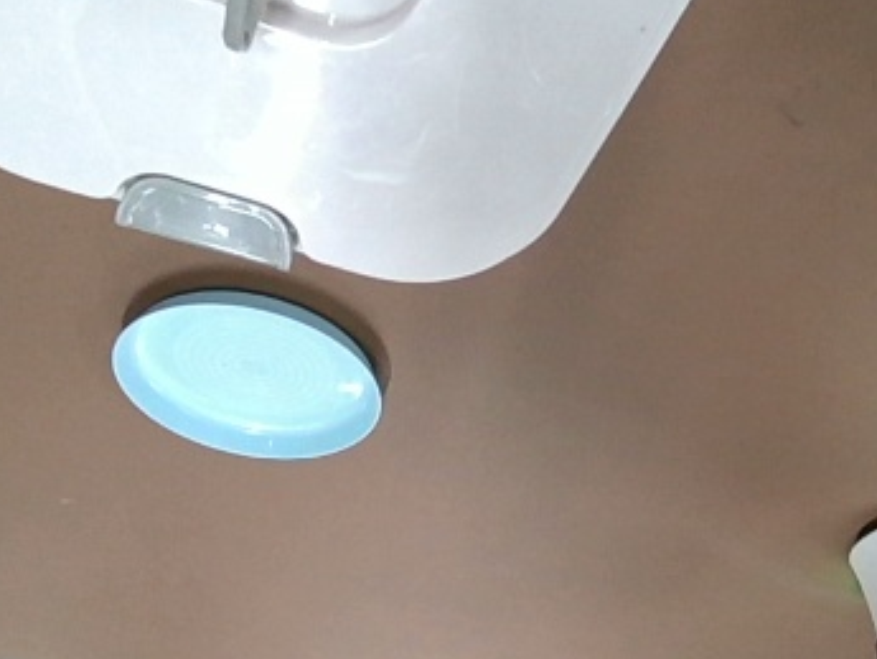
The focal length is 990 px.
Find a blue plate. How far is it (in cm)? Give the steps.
Pixel: (242, 372)
Edge pixels: (114, 347), (381, 400)
Apparent size = √((381 - 114)² + (400 - 347)²) = 272 px
Real size ≈ 18.8 cm
Depth = focal length · real size / apparent size = 990 · 18.8 / 272 = 68.4 cm
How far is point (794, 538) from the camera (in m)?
0.900
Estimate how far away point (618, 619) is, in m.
1.079
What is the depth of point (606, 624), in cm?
108.8
